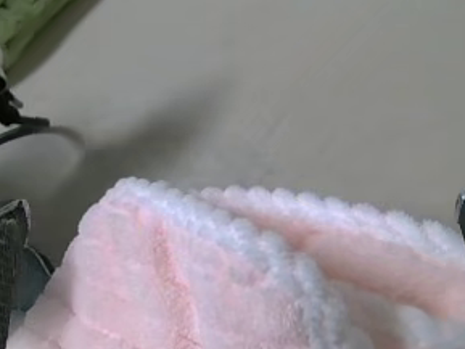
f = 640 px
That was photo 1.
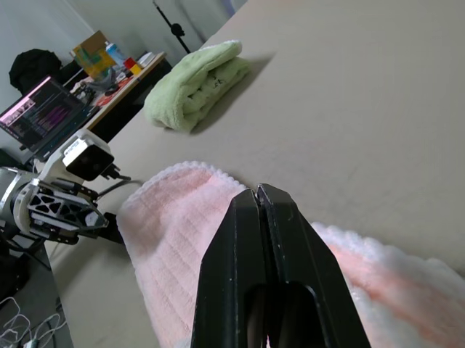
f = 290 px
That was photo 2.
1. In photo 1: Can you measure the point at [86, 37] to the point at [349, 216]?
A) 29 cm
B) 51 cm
A
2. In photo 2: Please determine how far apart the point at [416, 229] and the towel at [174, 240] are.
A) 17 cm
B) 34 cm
A
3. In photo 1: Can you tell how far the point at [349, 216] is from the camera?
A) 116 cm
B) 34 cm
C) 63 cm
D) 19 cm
D
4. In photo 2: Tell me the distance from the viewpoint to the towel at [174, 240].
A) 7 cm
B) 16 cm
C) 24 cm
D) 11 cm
C
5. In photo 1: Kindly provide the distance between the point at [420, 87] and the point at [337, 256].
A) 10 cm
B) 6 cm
A
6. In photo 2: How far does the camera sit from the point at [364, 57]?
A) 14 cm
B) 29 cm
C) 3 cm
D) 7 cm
B
